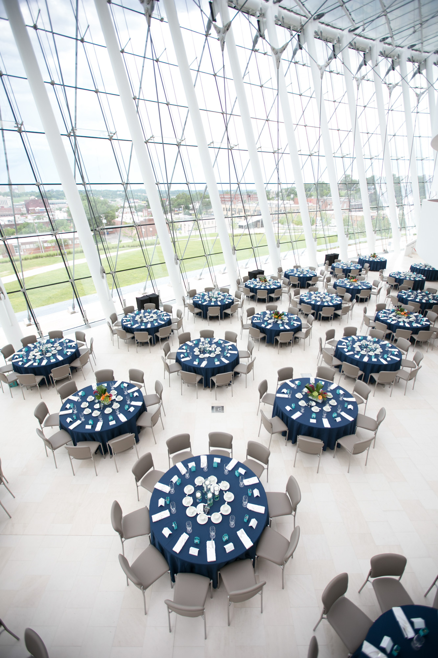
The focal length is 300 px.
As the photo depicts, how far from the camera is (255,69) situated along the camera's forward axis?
60.8ft

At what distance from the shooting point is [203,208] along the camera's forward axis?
1703 centimetres

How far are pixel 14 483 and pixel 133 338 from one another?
22.9 feet

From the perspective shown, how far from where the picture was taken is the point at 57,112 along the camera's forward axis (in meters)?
12.3

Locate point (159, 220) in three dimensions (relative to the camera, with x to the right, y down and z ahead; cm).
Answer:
(-284, -521, 1441)

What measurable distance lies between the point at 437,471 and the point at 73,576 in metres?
7.48

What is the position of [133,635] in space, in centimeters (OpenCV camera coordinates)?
(-119, 426, 419)

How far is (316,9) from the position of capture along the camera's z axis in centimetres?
1761

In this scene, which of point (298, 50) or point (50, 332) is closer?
point (50, 332)

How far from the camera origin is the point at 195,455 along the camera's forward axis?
23.1ft

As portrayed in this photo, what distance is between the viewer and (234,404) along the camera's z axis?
8.77m

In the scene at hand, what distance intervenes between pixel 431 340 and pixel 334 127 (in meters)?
19.4

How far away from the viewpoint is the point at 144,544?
525cm

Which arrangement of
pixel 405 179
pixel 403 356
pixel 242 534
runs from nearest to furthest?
pixel 242 534 → pixel 403 356 → pixel 405 179

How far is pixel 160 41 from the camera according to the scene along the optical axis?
47.3 ft

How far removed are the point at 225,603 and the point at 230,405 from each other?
15.3 feet

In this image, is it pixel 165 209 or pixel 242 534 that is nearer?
pixel 242 534

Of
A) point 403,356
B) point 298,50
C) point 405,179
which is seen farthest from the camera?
point 405,179

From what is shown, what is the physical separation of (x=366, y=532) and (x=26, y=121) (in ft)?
54.1

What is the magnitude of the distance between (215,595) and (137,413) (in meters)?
3.99

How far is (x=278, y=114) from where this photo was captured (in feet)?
63.3

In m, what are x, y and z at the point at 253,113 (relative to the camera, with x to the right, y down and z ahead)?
(2.18, -13.52, 18.84)

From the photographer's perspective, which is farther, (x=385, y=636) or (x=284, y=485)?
(x=284, y=485)
